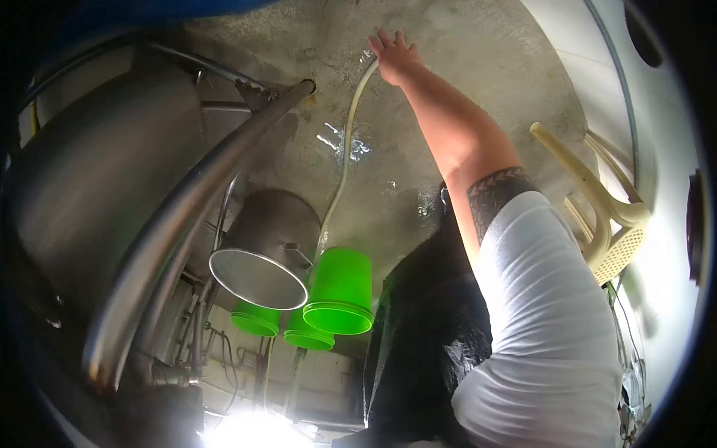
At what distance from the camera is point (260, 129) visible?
327mm

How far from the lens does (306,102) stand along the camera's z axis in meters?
0.593

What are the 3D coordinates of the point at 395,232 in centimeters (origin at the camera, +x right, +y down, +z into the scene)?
(15.1, 3.5, 93.8)

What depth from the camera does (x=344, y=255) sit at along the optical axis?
1.041m

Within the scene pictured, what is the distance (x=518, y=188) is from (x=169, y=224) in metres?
0.308

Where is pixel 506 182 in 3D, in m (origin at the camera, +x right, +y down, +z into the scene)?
(0.133, -0.038, 0.174)

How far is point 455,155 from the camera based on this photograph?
0.239m

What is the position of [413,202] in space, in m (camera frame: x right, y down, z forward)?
(0.197, -0.078, 0.806)

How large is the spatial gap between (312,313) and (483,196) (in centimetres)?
96.2

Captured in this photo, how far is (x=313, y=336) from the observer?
3.762 ft

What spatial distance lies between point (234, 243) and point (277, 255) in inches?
5.69

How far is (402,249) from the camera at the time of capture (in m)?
1.003

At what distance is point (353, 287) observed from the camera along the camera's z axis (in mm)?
966

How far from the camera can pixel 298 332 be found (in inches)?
44.40

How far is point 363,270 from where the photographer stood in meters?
1.020
